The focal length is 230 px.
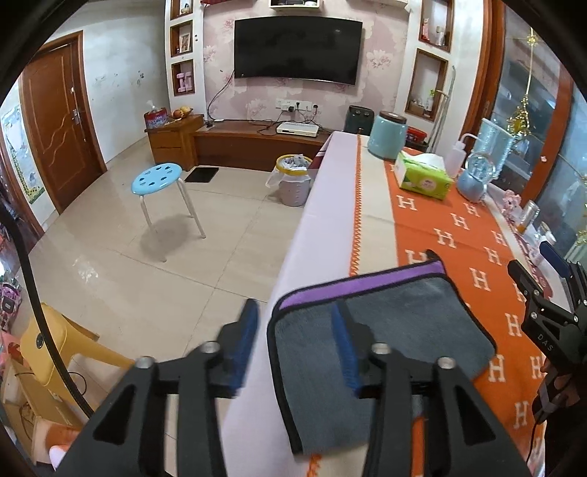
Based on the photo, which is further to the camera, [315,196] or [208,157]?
[208,157]

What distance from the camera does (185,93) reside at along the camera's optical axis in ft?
5.83

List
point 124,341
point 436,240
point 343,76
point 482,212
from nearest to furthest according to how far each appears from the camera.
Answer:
point 436,240
point 482,212
point 124,341
point 343,76

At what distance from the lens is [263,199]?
5.600 ft

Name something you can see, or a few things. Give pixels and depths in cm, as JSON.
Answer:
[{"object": "tablecloth", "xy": [459, 228], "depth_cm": 41.1}]

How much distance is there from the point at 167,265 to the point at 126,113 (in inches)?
107.67

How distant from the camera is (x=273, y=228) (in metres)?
1.50

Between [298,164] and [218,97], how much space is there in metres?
1.29

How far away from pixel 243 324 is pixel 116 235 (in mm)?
1853

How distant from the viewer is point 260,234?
4.772 feet

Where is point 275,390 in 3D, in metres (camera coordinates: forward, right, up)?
(0.189, -0.016, -0.138)

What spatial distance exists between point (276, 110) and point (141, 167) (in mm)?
1662

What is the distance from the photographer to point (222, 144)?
1.87m

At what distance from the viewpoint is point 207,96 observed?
1859mm

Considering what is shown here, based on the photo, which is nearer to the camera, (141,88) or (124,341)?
(124,341)

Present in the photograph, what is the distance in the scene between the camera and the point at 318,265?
0.32 m

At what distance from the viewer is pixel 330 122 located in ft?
6.11

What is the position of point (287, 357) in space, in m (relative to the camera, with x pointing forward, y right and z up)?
(0.214, -0.005, -0.113)
